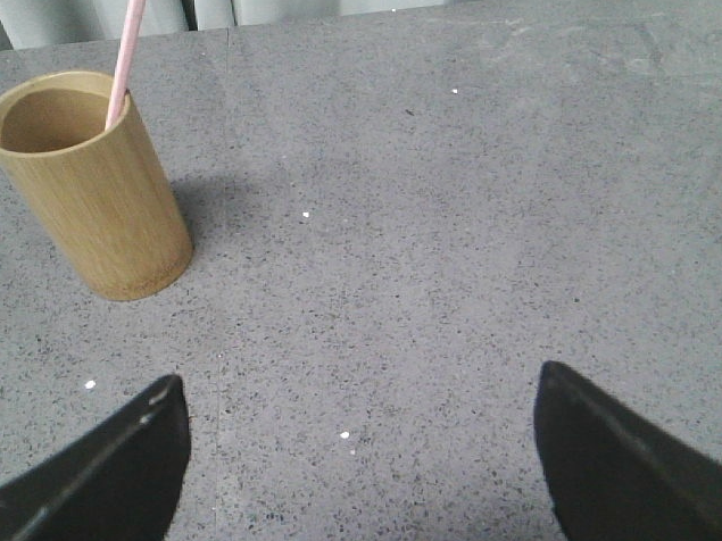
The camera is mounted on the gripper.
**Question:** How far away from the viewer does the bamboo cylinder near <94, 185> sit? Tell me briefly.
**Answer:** Somewhere near 30.4 centimetres.

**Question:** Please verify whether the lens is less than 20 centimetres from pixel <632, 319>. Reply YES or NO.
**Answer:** NO

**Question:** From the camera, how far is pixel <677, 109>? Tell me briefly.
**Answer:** I'd say 49.9 centimetres.

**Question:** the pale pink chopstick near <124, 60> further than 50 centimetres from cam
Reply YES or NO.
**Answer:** NO

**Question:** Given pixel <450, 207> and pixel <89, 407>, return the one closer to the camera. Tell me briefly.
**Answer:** Pixel <89, 407>, by the look of it.

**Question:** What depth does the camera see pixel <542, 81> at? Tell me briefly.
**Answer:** 53.4 centimetres.

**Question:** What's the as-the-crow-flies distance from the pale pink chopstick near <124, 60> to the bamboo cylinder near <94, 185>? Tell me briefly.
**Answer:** Around 7.0 centimetres.

